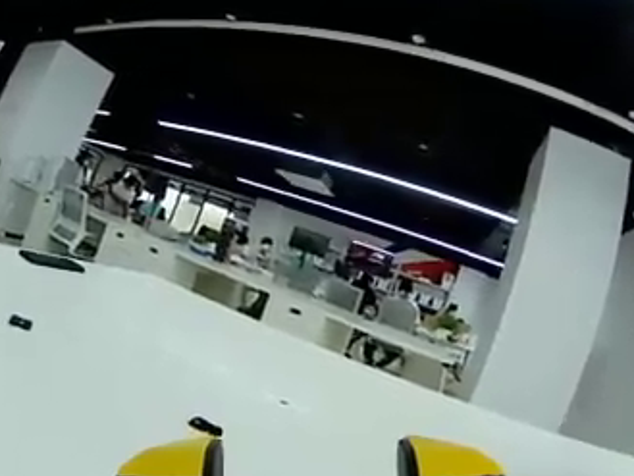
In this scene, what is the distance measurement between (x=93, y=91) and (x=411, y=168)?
11.763 feet

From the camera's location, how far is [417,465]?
0.079m

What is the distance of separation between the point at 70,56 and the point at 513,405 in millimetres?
5050

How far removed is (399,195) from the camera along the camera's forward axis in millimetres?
4131

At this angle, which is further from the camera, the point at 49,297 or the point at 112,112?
the point at 112,112

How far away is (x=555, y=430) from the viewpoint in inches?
76.92

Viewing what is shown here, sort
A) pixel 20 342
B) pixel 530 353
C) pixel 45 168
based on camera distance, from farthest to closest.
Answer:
1. pixel 45 168
2. pixel 530 353
3. pixel 20 342

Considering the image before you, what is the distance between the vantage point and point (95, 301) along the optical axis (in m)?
0.601

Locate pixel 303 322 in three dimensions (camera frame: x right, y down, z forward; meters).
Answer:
(-0.078, 0.491, 2.326)

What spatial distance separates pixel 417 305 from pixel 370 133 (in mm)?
1709

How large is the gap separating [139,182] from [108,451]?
4212 mm

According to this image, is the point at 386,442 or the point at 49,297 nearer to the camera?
the point at 386,442

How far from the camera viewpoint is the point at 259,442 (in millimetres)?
353

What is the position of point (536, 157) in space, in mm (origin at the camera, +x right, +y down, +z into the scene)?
(1601, -616, 2633)

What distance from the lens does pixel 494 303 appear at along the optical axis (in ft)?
8.548

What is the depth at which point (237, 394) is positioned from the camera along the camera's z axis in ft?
1.535

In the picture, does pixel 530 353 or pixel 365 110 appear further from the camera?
pixel 365 110

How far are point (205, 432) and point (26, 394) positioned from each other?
166 millimetres

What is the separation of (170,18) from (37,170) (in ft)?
6.446

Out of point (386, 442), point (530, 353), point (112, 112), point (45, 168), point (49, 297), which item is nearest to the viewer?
point (386, 442)

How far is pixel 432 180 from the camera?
4115 mm

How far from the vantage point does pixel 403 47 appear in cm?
236.9

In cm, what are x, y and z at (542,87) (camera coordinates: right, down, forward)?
(139.1, -95.6, 212.8)
